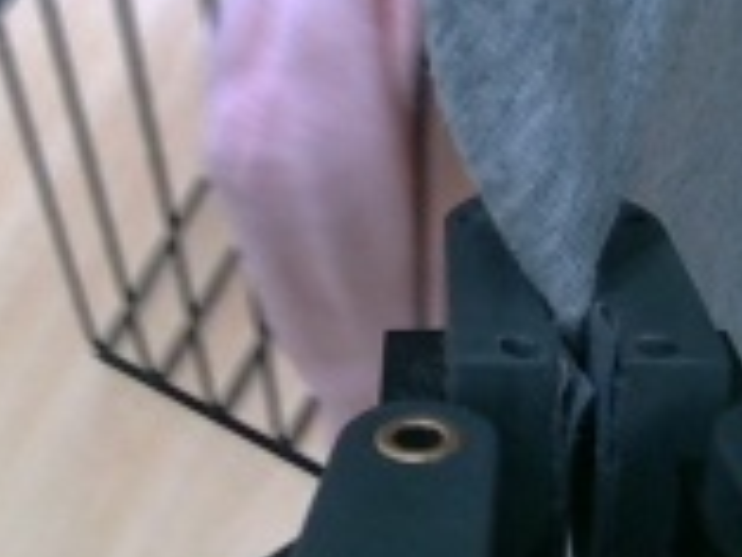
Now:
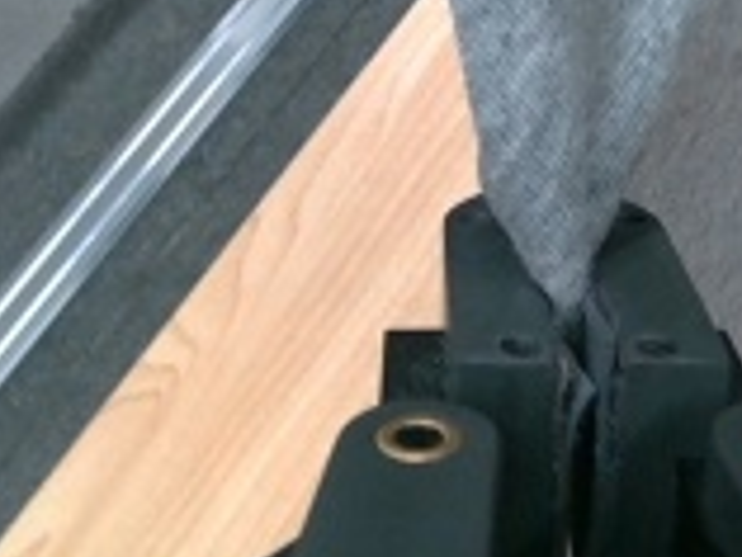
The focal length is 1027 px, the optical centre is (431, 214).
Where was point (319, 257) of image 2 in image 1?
out of view
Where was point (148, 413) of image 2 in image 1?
out of view
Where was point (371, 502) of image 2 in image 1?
on the gripper
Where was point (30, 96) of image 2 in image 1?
out of view
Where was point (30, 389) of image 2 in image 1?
out of view
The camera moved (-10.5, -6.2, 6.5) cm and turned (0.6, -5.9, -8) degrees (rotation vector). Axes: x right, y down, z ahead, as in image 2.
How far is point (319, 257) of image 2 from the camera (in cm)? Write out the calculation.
In image 1: out of view, so can't triangulate
Depth by eye ≈ 42.9 cm
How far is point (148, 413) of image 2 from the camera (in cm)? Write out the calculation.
In image 1: out of view, so can't triangulate
Depth by eye ≈ 41.7 cm
